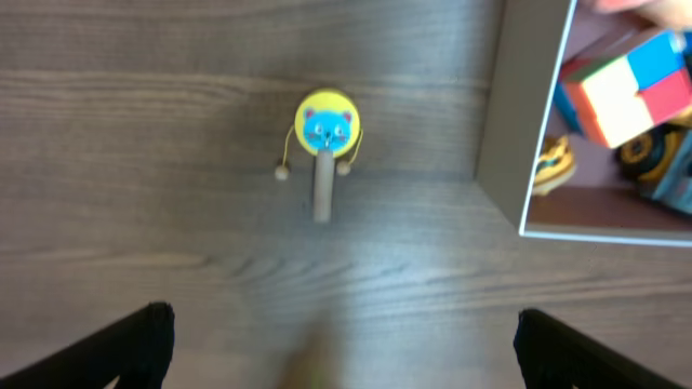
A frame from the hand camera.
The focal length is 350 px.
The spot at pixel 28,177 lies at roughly 31 cm from the camera.
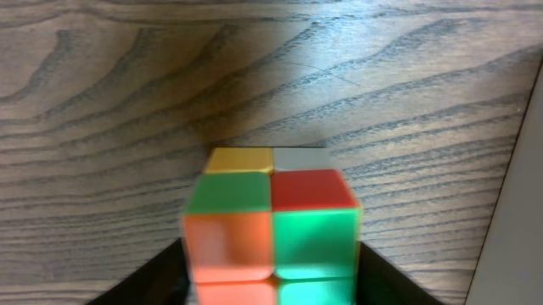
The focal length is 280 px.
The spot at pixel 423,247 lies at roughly 14 cm from the camera.
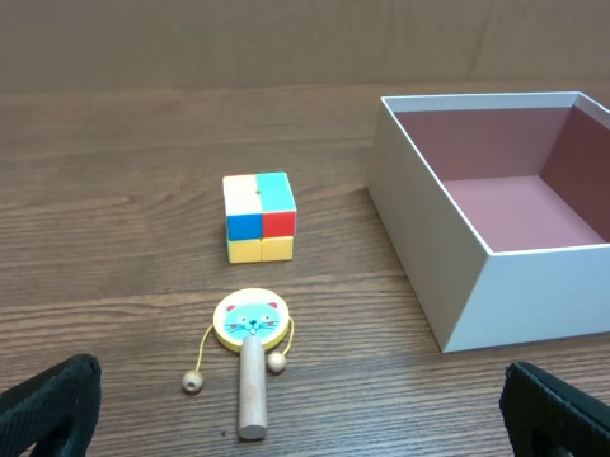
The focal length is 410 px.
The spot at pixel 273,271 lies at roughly 32 cm from the camera.
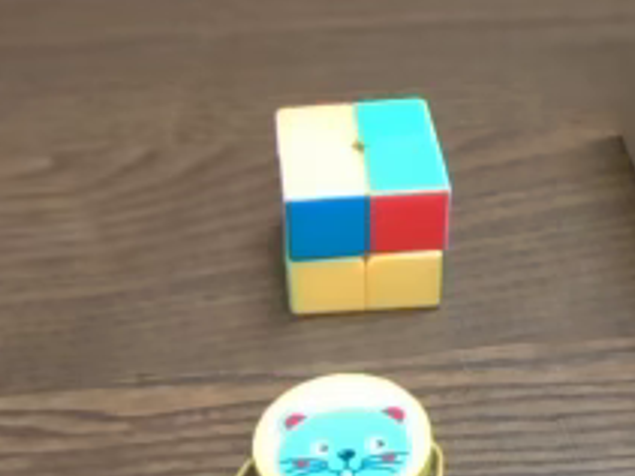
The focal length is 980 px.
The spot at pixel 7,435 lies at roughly 30 cm from the camera.
